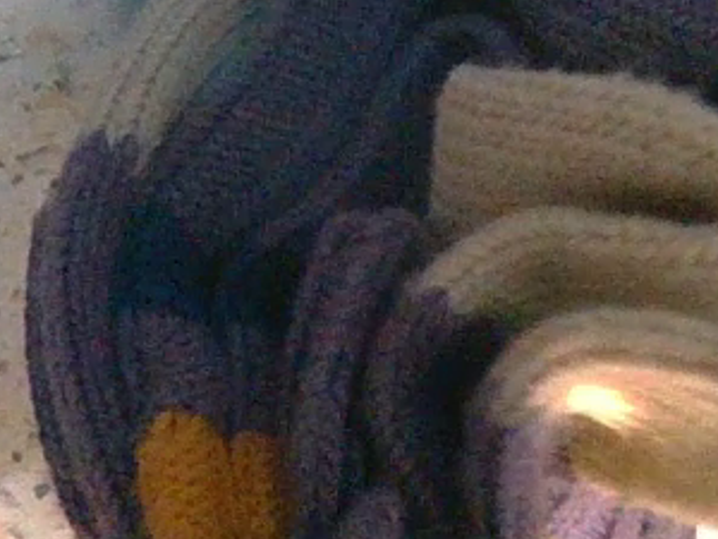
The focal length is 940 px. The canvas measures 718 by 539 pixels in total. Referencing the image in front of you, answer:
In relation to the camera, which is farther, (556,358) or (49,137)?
(49,137)

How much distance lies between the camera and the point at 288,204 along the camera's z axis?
81 millimetres

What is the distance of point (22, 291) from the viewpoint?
0.303 ft

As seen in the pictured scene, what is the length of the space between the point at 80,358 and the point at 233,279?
15mm

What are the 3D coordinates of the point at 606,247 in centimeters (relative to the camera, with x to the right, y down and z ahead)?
(1.7, -0.2, 6.7)

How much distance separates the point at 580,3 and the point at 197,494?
50 mm

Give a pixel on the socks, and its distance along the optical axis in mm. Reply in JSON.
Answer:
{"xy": [348, 365], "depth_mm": 67}

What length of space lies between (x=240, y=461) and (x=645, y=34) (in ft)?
0.149

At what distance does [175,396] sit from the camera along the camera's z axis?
0.067 meters

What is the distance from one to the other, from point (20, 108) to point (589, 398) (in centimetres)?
5.7

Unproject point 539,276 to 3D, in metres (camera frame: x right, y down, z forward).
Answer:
(0.013, 0.000, 0.069)

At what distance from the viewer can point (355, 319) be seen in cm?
6.9

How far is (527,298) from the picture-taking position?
0.230 ft

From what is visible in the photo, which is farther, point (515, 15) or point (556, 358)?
point (515, 15)

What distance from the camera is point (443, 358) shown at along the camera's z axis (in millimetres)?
70

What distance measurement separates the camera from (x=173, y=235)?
75 millimetres

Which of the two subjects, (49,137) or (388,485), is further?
(49,137)

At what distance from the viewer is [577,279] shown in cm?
6.9
